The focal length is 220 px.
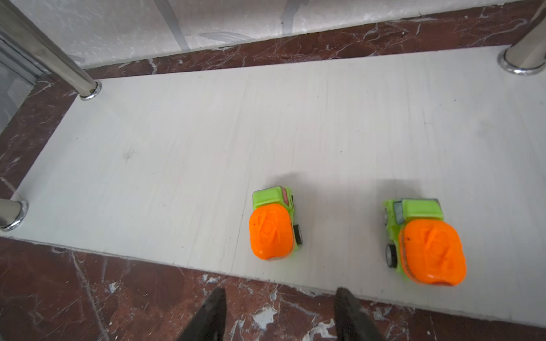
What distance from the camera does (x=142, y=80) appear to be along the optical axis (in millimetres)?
283

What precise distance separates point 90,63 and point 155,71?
0.646 feet

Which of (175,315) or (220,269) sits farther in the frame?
(175,315)

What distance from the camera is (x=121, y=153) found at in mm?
235

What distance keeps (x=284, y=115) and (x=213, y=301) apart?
0.524 feet

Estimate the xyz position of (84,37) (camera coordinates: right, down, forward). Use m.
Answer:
(-0.374, -0.247, 0.447)

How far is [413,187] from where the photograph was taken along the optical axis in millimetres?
154

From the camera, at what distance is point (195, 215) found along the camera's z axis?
0.602 ft

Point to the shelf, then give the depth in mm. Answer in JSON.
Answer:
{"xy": [176, 151], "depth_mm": 218}

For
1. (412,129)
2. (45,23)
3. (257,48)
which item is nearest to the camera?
(412,129)

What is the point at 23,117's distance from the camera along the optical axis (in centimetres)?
43.6

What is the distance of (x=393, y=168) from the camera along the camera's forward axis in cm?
16.2

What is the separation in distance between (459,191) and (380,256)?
69 millimetres

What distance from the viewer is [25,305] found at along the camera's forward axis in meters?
0.26

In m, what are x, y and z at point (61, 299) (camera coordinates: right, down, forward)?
(-0.240, 0.137, 0.252)

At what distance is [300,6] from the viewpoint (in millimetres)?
355

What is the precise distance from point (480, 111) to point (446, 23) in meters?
0.21

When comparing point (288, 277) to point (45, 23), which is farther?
point (45, 23)
